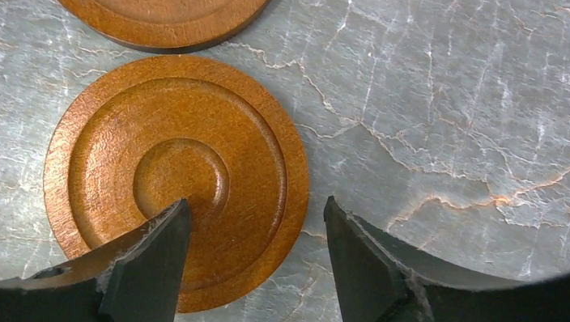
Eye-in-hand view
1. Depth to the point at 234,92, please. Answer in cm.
Approx. 14.8 cm
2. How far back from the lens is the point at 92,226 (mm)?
Approx. 140 mm
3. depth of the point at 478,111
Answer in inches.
Approx. 6.9 in
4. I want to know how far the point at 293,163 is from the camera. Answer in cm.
Approx. 15.4 cm
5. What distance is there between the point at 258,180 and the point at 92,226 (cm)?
Approx. 7.3 cm
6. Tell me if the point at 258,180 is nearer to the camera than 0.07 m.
No
